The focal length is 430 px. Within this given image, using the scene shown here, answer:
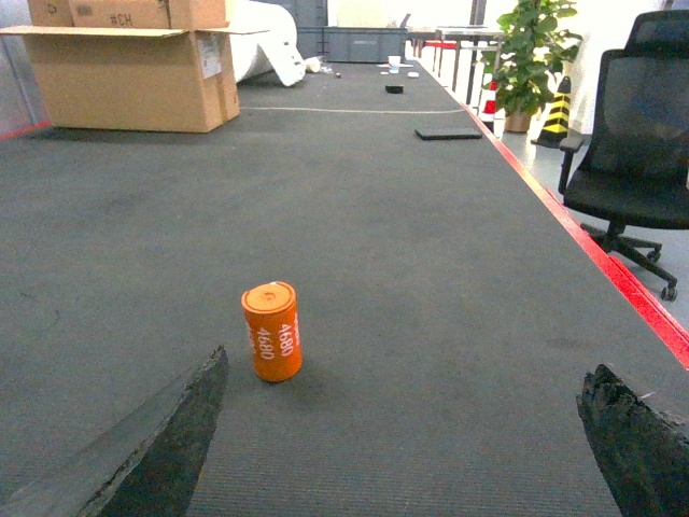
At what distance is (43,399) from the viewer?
0.376 metres

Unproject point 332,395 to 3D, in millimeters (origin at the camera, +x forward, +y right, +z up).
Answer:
(383, -17, -113)

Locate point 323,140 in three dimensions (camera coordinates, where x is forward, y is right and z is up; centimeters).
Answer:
(113.7, -7.4, 33.7)

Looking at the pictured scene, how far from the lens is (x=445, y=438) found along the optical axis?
0.346m

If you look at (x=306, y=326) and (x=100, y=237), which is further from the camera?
(x=100, y=237)

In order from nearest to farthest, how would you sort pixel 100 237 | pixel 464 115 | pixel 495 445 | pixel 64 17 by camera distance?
pixel 495 445, pixel 100 237, pixel 64 17, pixel 464 115

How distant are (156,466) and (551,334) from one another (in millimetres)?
461

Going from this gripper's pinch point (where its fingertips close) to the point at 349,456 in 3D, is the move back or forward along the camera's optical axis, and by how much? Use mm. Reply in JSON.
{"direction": "forward", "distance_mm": 232}

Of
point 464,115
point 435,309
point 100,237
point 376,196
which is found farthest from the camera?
point 464,115

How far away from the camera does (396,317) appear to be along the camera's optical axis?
48.1cm

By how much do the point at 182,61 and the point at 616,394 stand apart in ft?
4.058

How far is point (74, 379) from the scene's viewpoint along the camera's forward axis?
395 mm

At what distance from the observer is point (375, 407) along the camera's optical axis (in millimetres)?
372

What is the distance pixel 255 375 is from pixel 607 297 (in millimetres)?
422

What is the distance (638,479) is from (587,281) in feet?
1.751

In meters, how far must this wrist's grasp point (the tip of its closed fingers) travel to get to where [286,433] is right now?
0.279

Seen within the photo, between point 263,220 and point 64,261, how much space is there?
0.924ft

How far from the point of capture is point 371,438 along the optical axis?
347mm

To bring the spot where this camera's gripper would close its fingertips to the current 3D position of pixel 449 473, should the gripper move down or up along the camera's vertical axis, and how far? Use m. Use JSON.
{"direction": "down", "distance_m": 0.131}

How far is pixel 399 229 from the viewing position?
680mm

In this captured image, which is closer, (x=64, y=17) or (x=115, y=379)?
(x=115, y=379)

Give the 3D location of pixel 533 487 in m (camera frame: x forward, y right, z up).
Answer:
(0.313, 0.133, -0.160)

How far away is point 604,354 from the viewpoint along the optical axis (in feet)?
1.421

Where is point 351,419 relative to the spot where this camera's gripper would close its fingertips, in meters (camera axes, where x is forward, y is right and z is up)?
(0.260, -0.009, -0.104)

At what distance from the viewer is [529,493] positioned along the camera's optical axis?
31.0cm

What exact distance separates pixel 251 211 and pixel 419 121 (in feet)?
2.630

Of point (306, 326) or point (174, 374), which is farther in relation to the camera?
point (306, 326)
